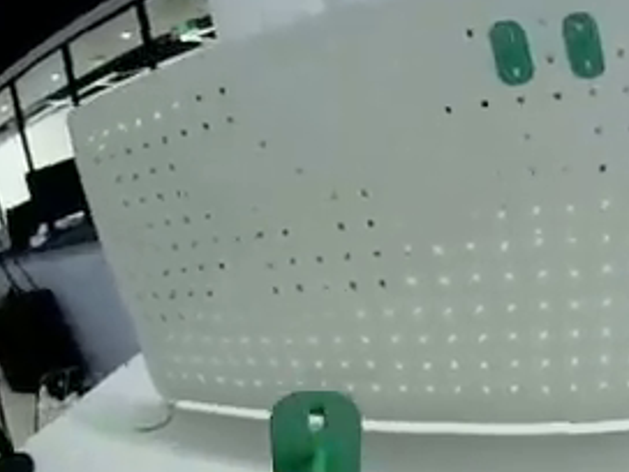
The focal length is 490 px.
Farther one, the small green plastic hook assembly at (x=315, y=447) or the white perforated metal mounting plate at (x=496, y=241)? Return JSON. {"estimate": "white perforated metal mounting plate"}
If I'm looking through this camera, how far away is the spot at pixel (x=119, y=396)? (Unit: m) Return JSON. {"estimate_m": 0.612}
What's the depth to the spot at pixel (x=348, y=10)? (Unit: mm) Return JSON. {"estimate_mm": 333}
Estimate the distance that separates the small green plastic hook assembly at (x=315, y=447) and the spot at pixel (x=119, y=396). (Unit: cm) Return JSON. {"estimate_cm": 58.3}
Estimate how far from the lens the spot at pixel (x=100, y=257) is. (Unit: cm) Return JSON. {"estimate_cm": 210.6}
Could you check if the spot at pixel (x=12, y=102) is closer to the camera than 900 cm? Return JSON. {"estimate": true}
